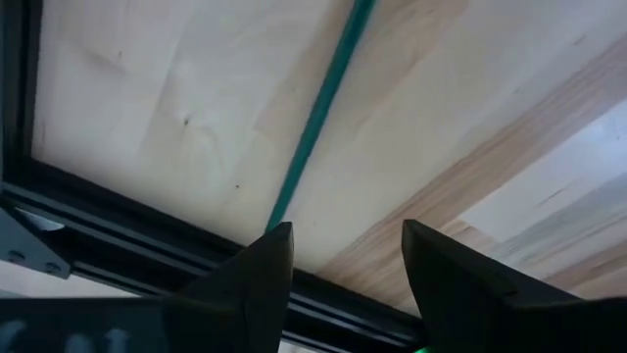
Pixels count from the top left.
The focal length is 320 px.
Pixel (x=507, y=51) — depth? Roughly is fine. ~0.13 m
Less than 0.1 m between the lens and pixel (x=167, y=154)? No
how about pixel (x=299, y=309), is it farther than 0.5 m from the camera No
How far does the camera sit from pixel (x=432, y=310)? Roughly is fine. ~0.08 m
What depth would a depth sensor at the camera report for pixel (x=418, y=174)? Roughly is fine. ~0.17 m
